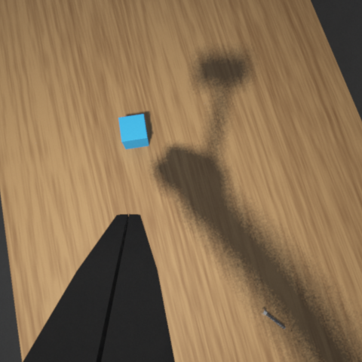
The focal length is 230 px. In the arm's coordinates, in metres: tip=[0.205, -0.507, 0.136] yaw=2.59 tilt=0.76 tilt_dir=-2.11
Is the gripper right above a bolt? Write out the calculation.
Bolt: at (272, 318)
Spot straight below the gripper: (148, 218)
Error right in the picture ~ 0.184 m
Error up in the picture ~ -0.149 m
Picture right, in the arm's axes = (cos(yaw), sin(yaw)) = (cos(2.59), sin(2.59)) = (-0.852, 0.524)
Picture up, in the arm's axes = (-sin(yaw), cos(yaw)) = (-0.524, -0.852)
Move = error right * picture right + error up * picture up = 0.184 * (-0.852, 0.524) + (-0.149) * (-0.524, -0.852) = (-0.079, 0.223) m
Goal = tip + move = (0.205, -0.507) + (-0.079, 0.223) = (0.126, -0.284) m
Distance to move = sqrt((-0.079)**2 + 0.223**2) = 0.237 m
Lined up (within 0.02 m)? 0.237 >= 0.02, so no
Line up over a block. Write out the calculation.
Block: at (133, 131)
Spot straight below the gripper: (148, 218)
Error right in the picture ~ -0.020 m
Error up in the picture ~ 0.133 m
Picture right, in the arm's axes = (cos(yaw), sin(yaw)) = (cos(2.59), sin(2.59)) = (-0.852, 0.524)
Picture up, in the arm's axes = (-sin(yaw), cos(yaw)) = (-0.524, -0.852)
Move = error right * picture right + error up * picture up = -0.020 * (-0.852, 0.524) + 0.133 * (-0.524, -0.852) = (-0.053, -0.124) m
Goal = tip + move = (0.205, -0.507) + (-0.053, -0.124) = (0.152, -0.631) m
Distance to move = sqrt((-0.053)**2 + (-0.124)**2) = 0.135 m
Already lined up (within 0.02 m)? 0.135 >= 0.02, so no
